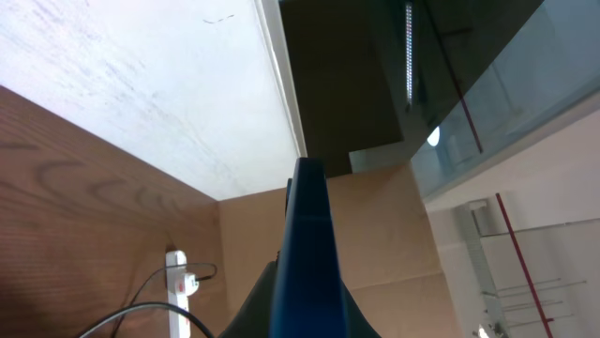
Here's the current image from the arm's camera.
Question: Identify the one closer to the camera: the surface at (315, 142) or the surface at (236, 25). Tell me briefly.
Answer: Going with the surface at (236, 25).

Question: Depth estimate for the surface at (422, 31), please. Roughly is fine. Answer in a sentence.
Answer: I'd estimate 0.57 metres.

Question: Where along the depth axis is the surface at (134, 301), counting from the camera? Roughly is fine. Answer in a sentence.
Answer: The surface at (134, 301) sits about 0.59 metres away.

